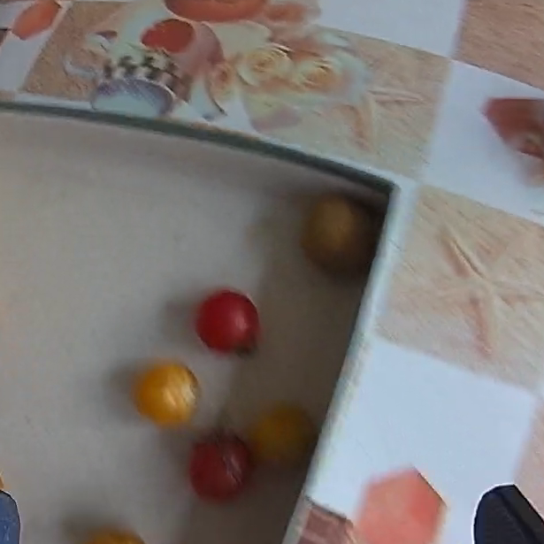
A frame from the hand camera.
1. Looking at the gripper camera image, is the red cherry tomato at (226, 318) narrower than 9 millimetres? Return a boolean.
False
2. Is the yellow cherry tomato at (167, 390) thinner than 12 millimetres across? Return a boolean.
False
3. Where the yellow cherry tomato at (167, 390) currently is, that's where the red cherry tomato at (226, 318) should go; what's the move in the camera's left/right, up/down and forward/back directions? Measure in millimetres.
Left by 19 millimetres; down by 23 millimetres; back by 2 millimetres.
